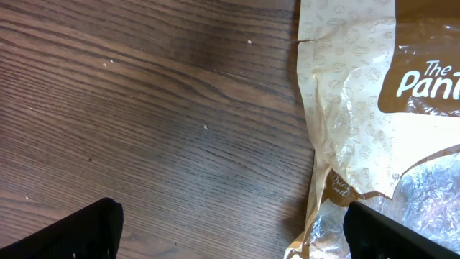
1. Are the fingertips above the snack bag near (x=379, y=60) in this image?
no
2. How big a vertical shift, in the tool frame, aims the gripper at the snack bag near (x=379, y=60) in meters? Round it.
up 0.05
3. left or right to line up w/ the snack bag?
right
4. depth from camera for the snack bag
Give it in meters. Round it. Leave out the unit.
0.11
